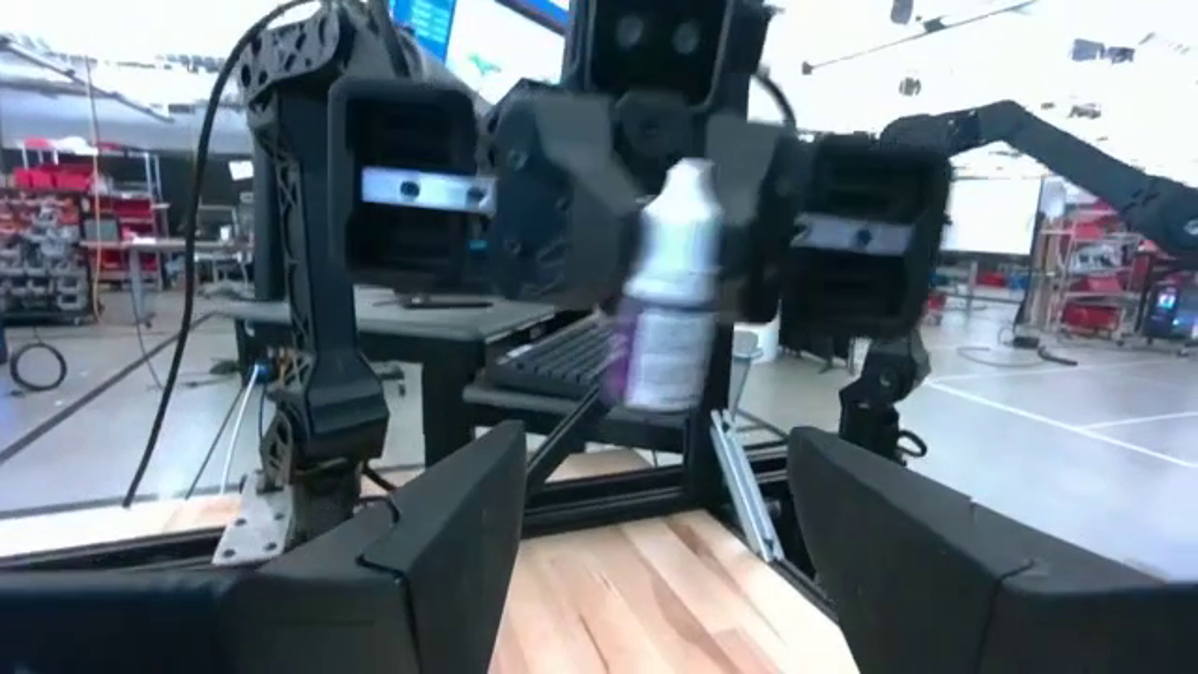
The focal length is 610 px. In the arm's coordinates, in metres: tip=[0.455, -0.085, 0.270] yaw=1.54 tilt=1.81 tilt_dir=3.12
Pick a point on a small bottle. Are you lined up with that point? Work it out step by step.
Small bottle: pixel (669, 281)
Where the gripper would land if lowered vertically: (660, 448)
Offset right in the image ≈ 0.002 m
Offset up in the image ≈ 0.004 m
Image right, in the arm's axes = (cos(yaw), sin(yaw)) = (cos(1.54), sin(1.54)) = (0.031, 1.000)
Image up, in the arm's axes = (-sin(yaw), cos(yaw)) = (-1.000, 0.031)
Move = offset right * image right + offset up * image up = 0.002 * (0.031, 1.000) + 0.004 * (-1.000, 0.031) = (-0.004, 0.002) m
Goal = tip + move = (0.455, -0.085) + (-0.004, 0.002) = (0.451, -0.083) m
Length of the move = sqrt((-0.004)^2 + 0.002^2) = 0.004 m
Lined up (within 0.02 m)? 0.004 < 0.02, so yes
